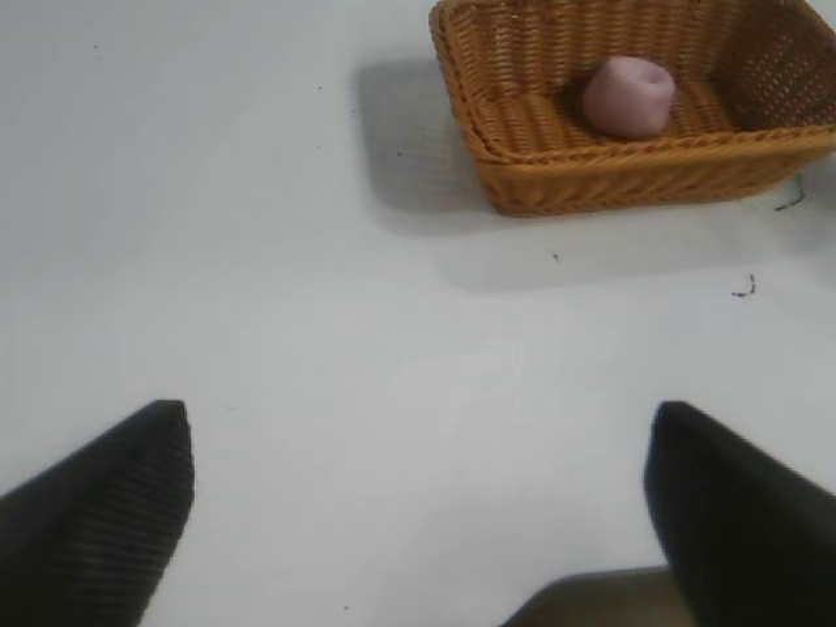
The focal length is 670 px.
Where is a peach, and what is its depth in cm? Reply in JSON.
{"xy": [627, 96], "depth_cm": 45.4}
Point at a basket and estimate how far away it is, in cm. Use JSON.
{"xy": [521, 162], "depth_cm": 36.5}
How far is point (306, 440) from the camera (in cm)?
34.7
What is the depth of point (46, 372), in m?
0.368
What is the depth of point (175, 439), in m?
0.116
